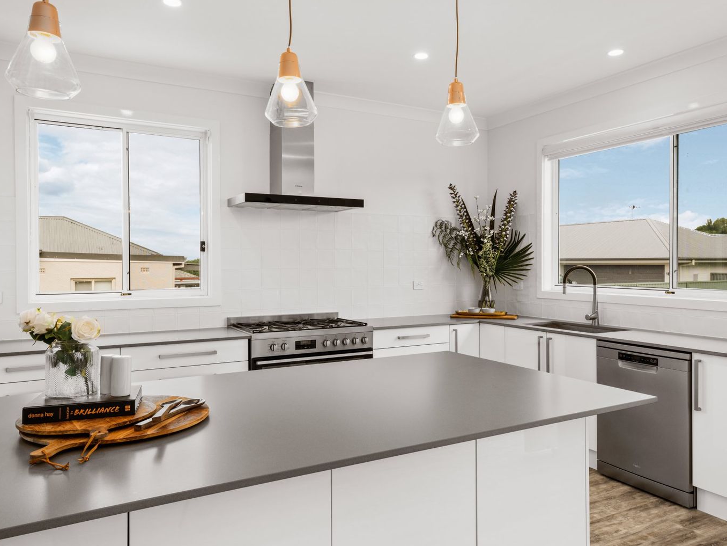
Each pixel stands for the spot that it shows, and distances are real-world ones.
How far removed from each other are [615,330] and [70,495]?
344 centimetres

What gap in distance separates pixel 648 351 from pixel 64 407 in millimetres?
2873

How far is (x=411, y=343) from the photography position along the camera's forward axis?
4092mm

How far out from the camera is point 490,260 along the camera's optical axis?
15.0 feet

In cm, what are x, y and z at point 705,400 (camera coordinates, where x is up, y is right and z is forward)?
(-66, 179, 282)

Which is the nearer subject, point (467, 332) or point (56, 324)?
point (56, 324)

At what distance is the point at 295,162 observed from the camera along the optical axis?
3.96m

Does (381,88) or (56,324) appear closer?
(56,324)

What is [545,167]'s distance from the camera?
453cm

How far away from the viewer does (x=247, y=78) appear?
3.94 meters

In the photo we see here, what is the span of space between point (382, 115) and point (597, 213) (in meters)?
1.90

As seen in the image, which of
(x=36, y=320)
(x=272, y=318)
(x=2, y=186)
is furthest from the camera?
(x=272, y=318)

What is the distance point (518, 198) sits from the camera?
15.6 feet

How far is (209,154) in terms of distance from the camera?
3.97 metres

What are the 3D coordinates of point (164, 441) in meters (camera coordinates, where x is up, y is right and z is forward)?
(-0.44, -0.51, 1.46)

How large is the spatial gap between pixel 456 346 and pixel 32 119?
326 centimetres

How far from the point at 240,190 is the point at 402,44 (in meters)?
1.55

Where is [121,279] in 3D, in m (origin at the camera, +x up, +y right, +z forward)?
(-0.05, -1.65, 3.84)

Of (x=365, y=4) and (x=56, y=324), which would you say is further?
(x=365, y=4)

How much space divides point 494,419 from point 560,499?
0.50 m

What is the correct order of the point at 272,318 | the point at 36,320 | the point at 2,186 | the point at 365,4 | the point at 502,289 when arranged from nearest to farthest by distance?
1. the point at 36,320
2. the point at 365,4
3. the point at 2,186
4. the point at 272,318
5. the point at 502,289

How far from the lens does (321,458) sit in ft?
4.26

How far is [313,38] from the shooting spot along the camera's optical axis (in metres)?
3.21
